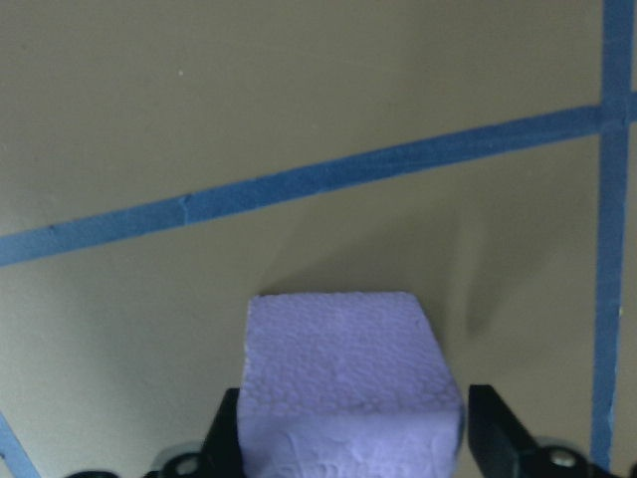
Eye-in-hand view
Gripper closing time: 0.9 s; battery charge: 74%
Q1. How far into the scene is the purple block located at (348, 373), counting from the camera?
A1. 12 centimetres

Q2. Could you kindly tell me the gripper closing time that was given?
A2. The gripper closing time given is 0.9 s.

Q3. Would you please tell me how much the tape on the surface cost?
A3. I'm sorry, but the photo can't show what the tape cost.

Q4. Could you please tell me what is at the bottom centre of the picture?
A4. It is a pale purple, block-shaped object between the gripper's fingers.

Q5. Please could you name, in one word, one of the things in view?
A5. Tape

